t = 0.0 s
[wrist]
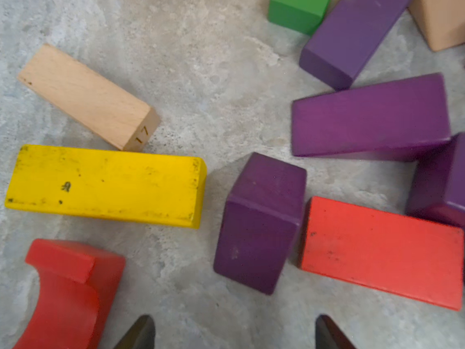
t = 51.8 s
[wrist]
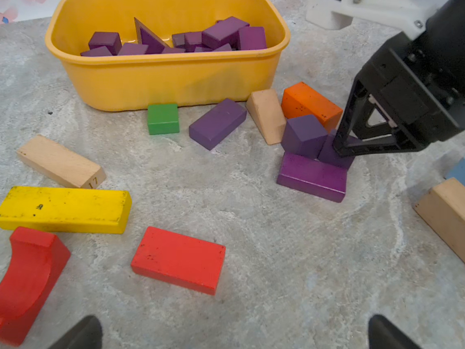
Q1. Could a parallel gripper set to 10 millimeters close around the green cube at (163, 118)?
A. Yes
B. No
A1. B

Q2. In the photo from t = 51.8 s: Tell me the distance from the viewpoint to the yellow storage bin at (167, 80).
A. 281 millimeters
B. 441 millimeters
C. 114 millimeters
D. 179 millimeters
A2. A

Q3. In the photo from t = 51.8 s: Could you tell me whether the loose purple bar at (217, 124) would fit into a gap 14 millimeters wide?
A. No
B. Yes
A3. A

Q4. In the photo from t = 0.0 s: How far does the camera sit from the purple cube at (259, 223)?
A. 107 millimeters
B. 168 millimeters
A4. A

